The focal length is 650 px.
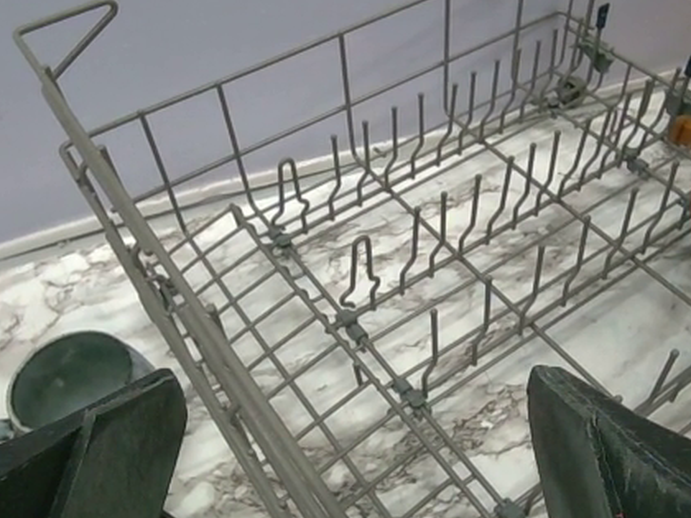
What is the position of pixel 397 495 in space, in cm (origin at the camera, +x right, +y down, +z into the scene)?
(3.5, 16.1, 42.7)

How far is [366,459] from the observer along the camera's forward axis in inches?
17.61

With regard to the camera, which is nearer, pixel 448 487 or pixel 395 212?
pixel 448 487

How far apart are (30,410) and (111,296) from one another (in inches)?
7.09

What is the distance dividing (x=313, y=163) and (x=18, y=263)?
29.6 cm

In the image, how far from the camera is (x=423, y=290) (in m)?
0.55

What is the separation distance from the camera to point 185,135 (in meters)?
0.61

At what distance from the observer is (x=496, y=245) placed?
0.57 m

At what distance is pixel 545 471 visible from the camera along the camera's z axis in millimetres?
129

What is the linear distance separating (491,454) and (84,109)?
1.442ft

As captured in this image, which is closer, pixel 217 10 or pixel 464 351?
pixel 464 351

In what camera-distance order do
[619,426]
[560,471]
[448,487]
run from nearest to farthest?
[619,426] < [560,471] < [448,487]

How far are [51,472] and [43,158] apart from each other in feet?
1.86

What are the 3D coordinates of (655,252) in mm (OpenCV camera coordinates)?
(268, -6, 542)

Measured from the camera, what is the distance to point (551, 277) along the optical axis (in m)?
0.54

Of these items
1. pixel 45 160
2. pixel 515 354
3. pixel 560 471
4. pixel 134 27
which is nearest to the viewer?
pixel 560 471

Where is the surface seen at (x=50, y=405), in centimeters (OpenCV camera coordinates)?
(-19.0, 9.5, 42.0)

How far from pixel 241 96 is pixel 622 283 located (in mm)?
375

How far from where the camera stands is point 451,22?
61.3cm

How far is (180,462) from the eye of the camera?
1.511 feet

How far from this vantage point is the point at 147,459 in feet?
0.41

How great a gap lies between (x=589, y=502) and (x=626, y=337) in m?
0.43

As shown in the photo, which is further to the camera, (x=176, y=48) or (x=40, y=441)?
(x=176, y=48)
